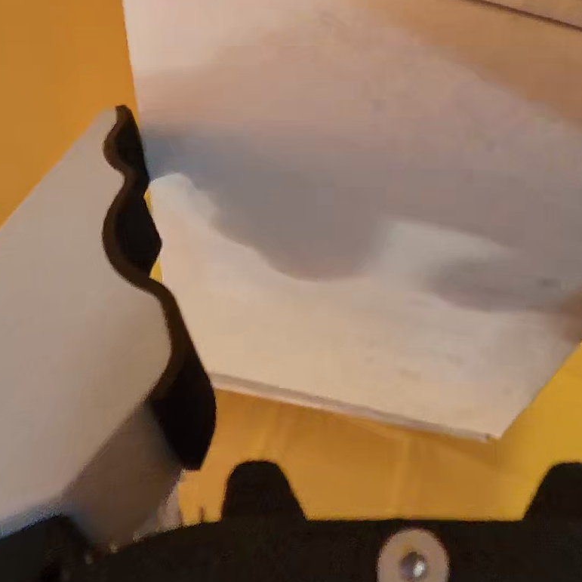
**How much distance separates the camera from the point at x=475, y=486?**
215mm

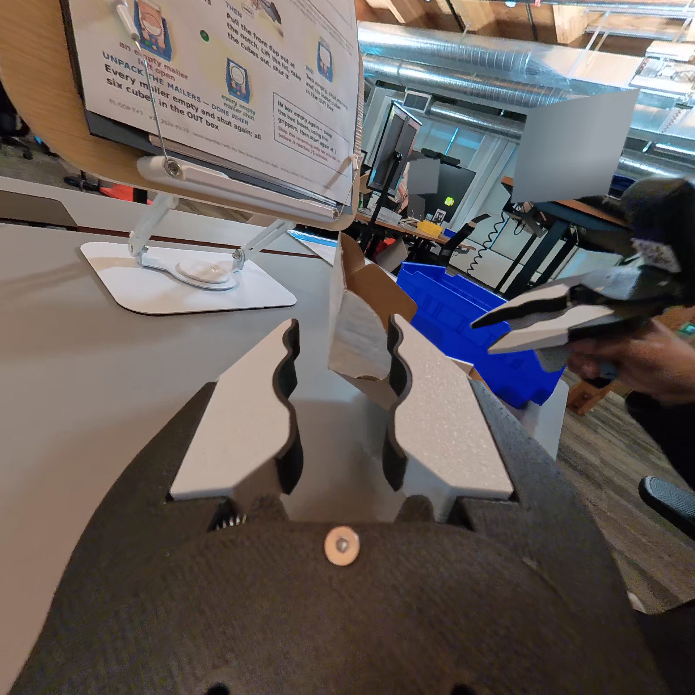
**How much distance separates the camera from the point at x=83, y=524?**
142mm

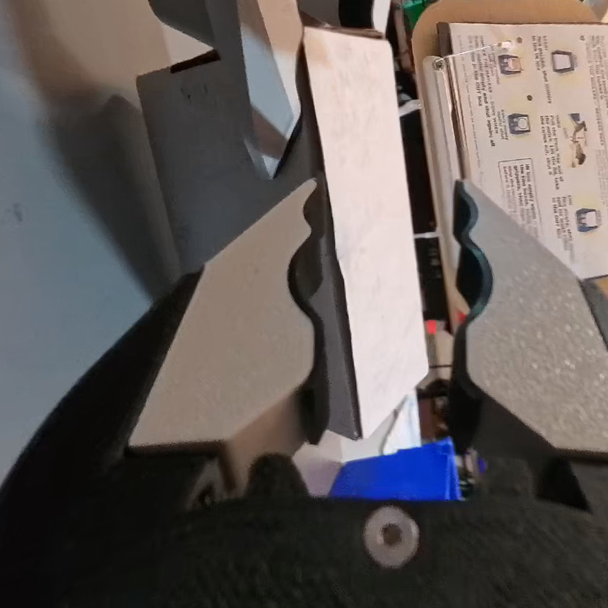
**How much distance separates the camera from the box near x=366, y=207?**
166mm

